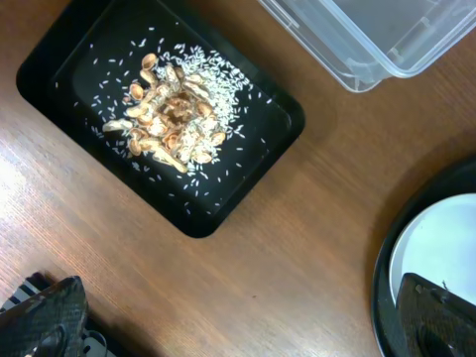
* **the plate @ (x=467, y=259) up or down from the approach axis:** down
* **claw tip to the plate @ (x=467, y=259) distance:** 40 centimeters
